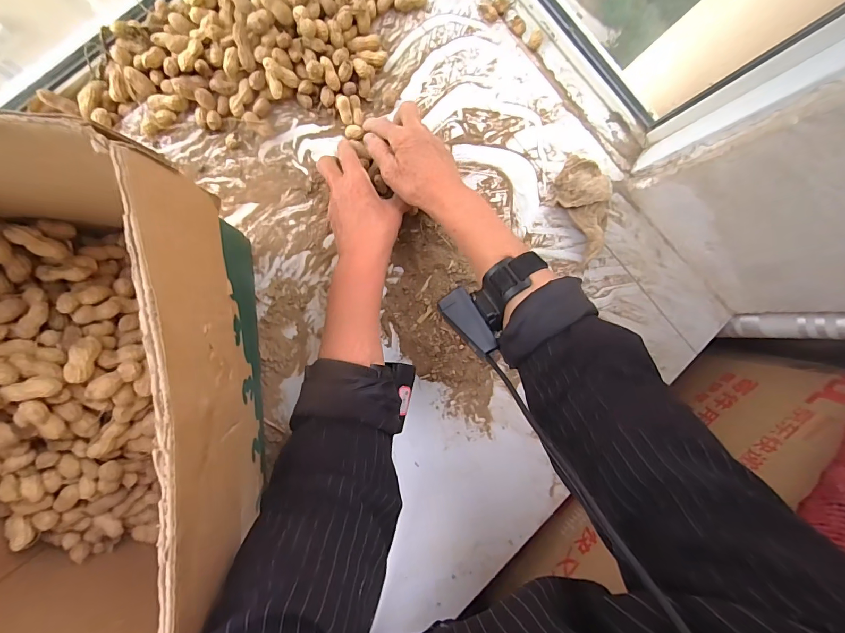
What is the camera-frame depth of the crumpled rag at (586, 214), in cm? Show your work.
Edge pixels: (571, 154), (586, 266)
True size parallel to the image plane ≈ 14.4 cm
Size in pixels = √((586 - 571)² + (266 - 154)²) = 113 px
Focal length ≈ 400 px
Depth = focal length · true size / size in pixels = 400 · 14.4 / 113 = 51.0 cm
